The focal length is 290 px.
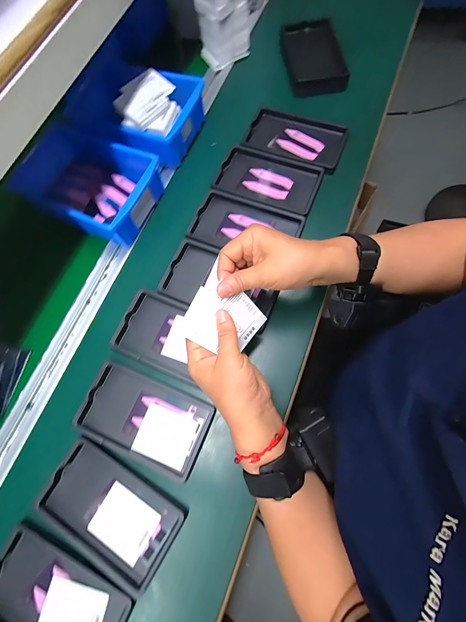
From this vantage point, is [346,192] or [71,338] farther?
[346,192]

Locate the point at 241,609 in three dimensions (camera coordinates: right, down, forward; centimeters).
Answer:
(2.6, 89.5, 85.6)

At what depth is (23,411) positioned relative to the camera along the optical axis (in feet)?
1.257

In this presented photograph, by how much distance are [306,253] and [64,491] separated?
1.276 feet

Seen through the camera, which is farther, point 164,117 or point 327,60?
point 327,60

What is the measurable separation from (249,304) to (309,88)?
431 mm

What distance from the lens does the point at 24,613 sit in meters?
0.310

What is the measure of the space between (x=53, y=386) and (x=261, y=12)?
0.824 meters

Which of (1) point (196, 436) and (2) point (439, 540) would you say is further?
(1) point (196, 436)

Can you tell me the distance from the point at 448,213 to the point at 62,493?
160.5 centimetres

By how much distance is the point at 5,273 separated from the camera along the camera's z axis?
0.446m

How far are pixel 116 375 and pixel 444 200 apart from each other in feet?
4.736

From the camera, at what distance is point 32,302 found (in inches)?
18.37

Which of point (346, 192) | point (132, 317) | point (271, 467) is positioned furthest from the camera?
point (346, 192)

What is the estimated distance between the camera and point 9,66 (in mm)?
248

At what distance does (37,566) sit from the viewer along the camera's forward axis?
32.1 centimetres

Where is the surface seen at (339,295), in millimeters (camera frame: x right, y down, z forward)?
(122, -18, 327)

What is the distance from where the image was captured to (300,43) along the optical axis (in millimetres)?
542

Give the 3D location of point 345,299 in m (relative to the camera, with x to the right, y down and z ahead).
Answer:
(0.125, -0.013, 0.317)

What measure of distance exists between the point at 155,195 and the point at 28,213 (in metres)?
0.198

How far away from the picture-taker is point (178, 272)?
0.420 meters

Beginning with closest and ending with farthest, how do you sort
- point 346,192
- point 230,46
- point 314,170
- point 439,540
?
point 439,540, point 314,170, point 230,46, point 346,192

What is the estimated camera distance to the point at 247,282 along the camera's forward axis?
0.982 feet
